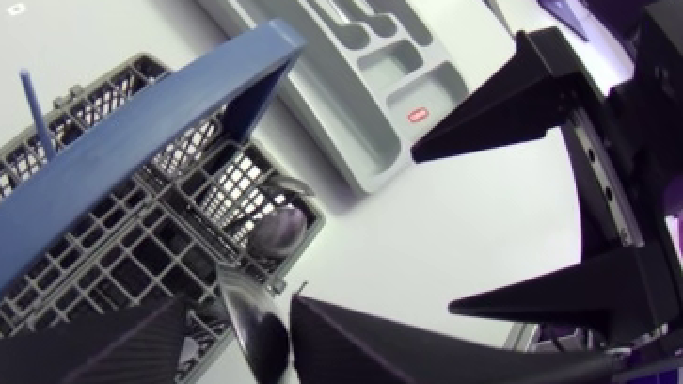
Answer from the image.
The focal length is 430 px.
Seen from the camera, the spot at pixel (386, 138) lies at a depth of 44.3 centimetres.
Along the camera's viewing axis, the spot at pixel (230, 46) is 13.6 centimetres out.
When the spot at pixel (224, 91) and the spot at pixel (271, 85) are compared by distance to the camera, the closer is the spot at pixel (224, 91).
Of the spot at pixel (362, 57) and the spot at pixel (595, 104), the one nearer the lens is the spot at pixel (595, 104).
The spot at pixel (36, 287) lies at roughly 14.7 centimetres from the camera.
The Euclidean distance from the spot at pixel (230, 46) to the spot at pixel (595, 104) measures 15.6 centimetres.
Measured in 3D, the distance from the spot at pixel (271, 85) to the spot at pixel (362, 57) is 28.2 centimetres.
